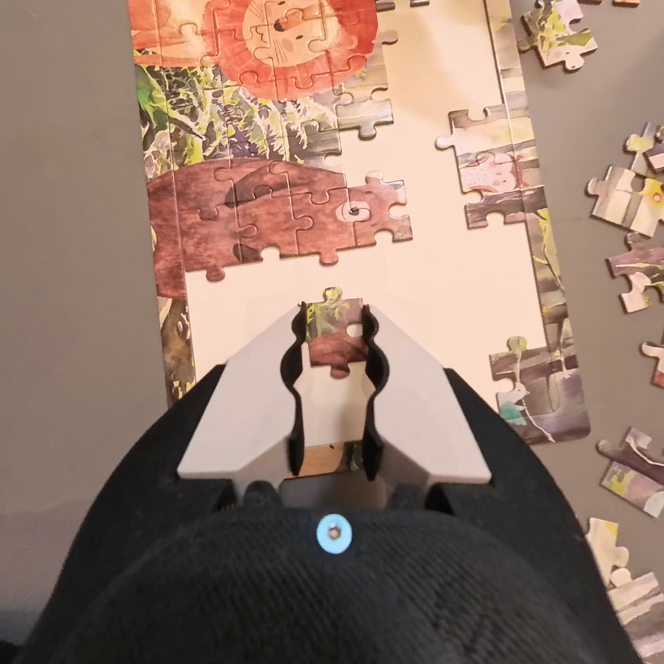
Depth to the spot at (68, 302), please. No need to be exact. About 16 cm
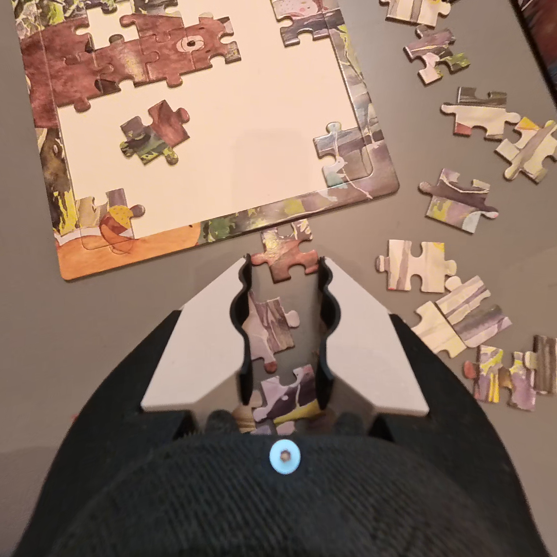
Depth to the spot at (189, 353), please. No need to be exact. About 8 cm
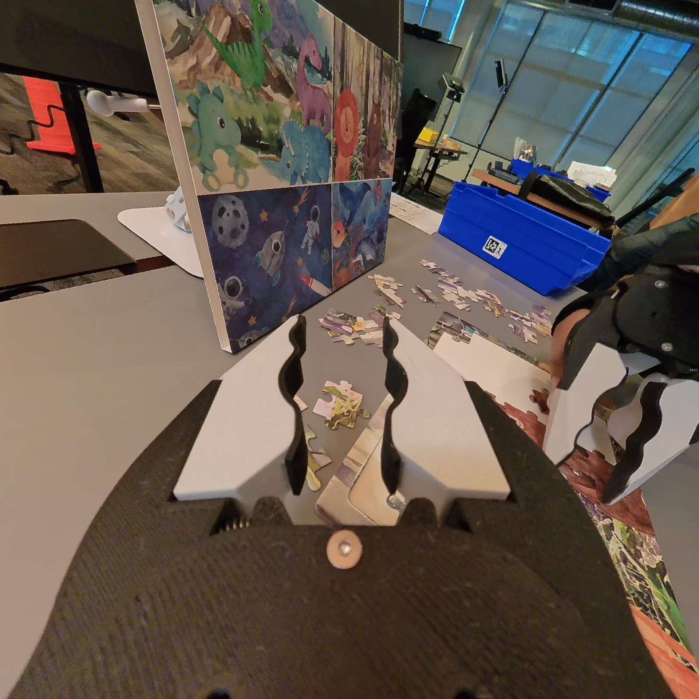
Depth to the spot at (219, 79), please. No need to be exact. About 16 cm
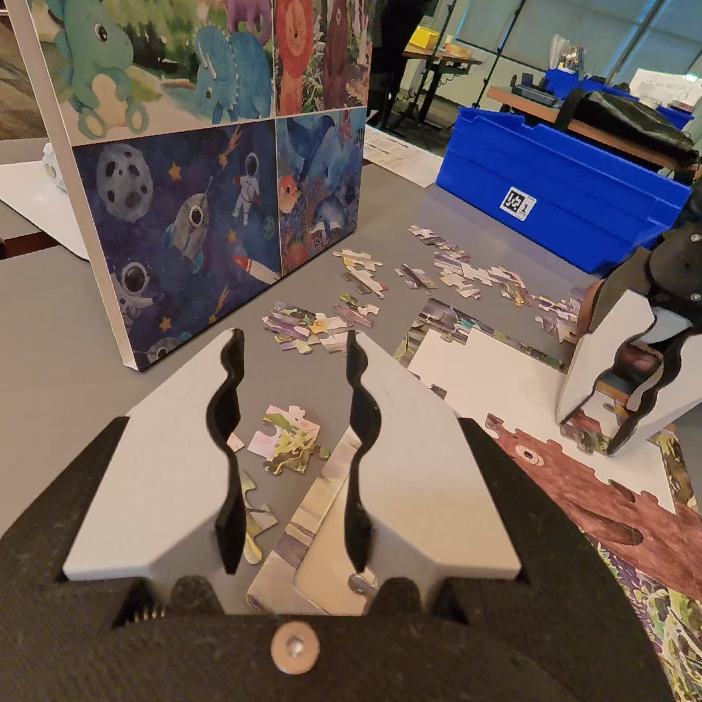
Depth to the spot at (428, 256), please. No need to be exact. About 46 cm
